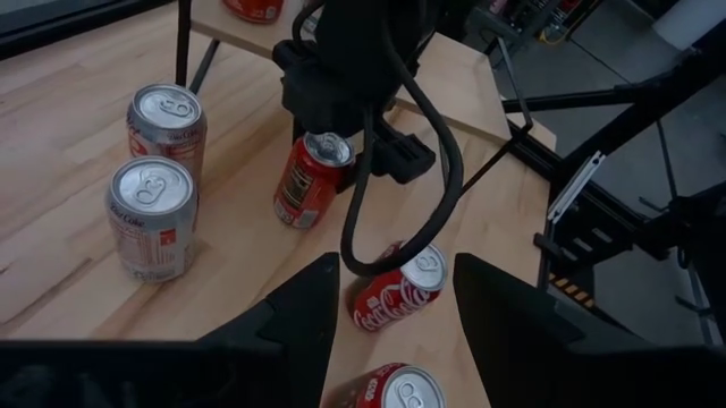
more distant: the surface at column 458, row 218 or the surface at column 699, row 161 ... The surface at column 699, row 161
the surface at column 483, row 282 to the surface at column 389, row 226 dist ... 42.5 cm
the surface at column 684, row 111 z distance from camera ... 435.0 cm
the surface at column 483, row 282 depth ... 8.5 cm
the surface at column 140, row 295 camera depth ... 34.1 cm
